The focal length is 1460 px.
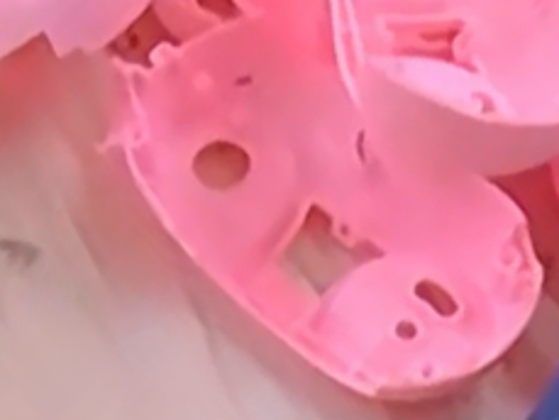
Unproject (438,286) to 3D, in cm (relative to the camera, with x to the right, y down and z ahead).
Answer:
(4.0, 2.0, 37.7)

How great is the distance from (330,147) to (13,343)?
10.0 centimetres

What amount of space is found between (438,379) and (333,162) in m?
0.071

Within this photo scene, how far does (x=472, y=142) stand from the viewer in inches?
12.60

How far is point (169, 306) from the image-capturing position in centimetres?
38.3

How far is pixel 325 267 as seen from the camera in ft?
1.287

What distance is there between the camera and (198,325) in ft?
1.250

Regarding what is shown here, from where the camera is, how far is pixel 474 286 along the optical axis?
37.2 cm

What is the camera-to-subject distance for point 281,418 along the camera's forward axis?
0.369m

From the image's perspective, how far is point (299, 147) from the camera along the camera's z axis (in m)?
0.398

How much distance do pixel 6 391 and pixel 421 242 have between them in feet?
0.376

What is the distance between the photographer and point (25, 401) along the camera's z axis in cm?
36.6

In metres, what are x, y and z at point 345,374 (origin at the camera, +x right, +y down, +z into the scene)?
(0.016, 0.041, 0.364)

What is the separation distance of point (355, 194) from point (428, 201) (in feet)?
0.067

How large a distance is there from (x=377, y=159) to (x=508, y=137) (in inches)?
3.00

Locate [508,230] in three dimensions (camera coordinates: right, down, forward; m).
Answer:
(0.056, 0.005, 0.367)

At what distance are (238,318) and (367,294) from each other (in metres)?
0.034

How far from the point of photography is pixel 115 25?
390 mm
